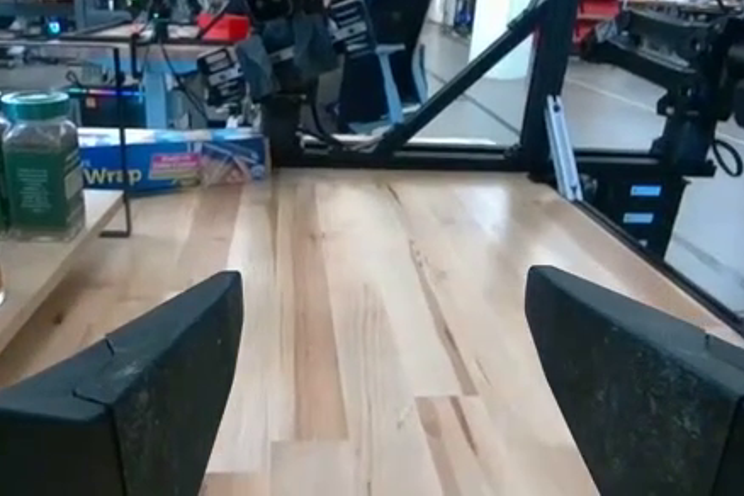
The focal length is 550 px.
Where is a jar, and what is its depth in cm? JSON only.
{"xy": [45, 174], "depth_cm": 39.8}
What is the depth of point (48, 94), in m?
0.40
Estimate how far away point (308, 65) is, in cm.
54.2
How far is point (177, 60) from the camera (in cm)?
215.2
